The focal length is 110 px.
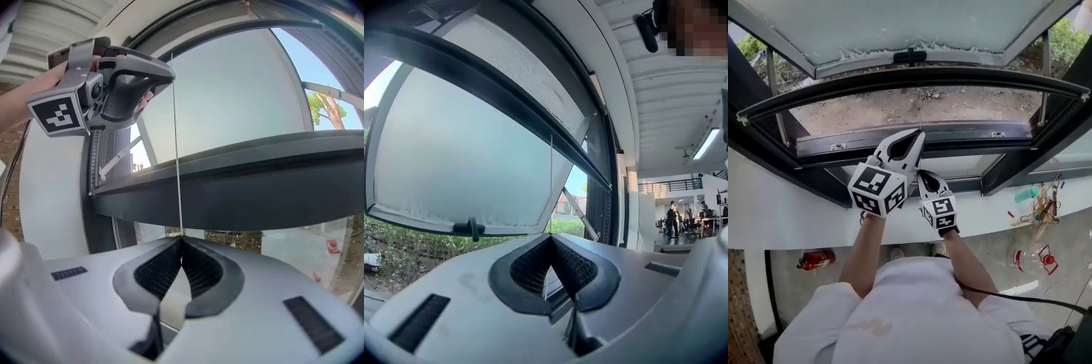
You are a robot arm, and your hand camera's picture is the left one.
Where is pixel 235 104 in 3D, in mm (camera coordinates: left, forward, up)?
(-216, 355, 314)

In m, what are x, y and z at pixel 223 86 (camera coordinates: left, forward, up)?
(-0.172, 0.345, 0.400)

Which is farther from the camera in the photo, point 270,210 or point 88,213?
point 88,213

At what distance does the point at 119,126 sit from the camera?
12.4cm

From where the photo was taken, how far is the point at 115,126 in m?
0.120

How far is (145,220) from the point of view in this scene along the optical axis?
188 millimetres

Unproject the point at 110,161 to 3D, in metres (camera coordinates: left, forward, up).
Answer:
(0.311, 0.416, 0.089)

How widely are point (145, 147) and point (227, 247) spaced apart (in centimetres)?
60.4

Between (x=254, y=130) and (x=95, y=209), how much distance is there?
0.688 meters

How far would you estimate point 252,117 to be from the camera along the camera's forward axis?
34.4 cm

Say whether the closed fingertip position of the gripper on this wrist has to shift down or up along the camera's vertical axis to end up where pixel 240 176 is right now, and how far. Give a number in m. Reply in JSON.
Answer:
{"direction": "up", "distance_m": 0.061}

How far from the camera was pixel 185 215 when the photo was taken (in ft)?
0.475

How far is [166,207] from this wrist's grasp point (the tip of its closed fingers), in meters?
0.061

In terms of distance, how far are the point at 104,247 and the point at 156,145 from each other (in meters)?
0.561

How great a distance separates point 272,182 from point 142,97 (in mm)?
189

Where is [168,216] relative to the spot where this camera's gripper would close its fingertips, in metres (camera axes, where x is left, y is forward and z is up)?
(0.015, 0.054, 0.002)

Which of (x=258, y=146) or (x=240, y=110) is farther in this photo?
(x=240, y=110)

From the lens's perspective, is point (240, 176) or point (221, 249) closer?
point (221, 249)

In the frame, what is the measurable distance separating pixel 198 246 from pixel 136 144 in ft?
1.975

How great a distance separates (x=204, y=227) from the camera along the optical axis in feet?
0.429

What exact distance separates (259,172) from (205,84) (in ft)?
1.633

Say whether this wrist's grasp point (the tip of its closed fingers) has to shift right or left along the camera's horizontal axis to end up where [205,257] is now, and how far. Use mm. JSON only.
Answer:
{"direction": "right", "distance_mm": 23}

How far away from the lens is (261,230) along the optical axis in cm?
9.6

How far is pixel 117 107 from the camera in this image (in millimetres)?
110

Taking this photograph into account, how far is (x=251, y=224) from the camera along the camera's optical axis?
10.2 cm

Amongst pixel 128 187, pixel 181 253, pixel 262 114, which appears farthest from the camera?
pixel 262 114

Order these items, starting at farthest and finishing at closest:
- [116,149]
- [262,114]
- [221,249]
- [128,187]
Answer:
[116,149]
[262,114]
[128,187]
[221,249]
